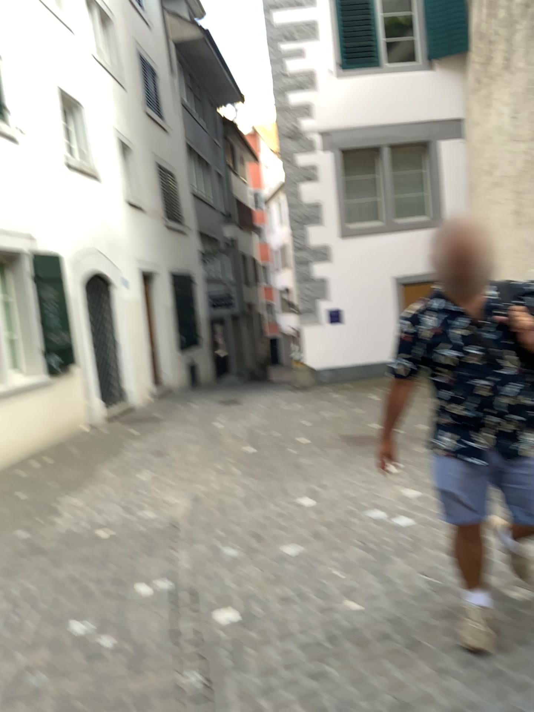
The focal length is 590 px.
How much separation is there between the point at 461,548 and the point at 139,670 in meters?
1.66

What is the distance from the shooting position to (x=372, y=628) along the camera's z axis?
8.32ft

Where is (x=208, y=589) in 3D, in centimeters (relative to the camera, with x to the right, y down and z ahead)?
(-31, 130, 320)

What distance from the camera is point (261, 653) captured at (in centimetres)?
251

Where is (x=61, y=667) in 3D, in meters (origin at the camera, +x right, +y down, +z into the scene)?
(-0.89, 1.39, 2.58)

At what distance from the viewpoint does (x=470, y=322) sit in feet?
7.43

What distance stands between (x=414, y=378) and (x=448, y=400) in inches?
6.5

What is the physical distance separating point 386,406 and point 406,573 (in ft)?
3.38

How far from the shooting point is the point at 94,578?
3537 millimetres

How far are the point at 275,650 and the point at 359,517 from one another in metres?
1.47

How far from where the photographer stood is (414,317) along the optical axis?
7.77 ft

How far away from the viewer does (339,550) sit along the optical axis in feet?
11.1

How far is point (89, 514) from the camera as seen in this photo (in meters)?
4.83

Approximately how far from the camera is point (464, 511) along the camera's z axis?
7.43ft

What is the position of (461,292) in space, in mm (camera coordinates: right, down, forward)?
(759, -218, 2295)

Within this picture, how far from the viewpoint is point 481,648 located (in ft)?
7.42
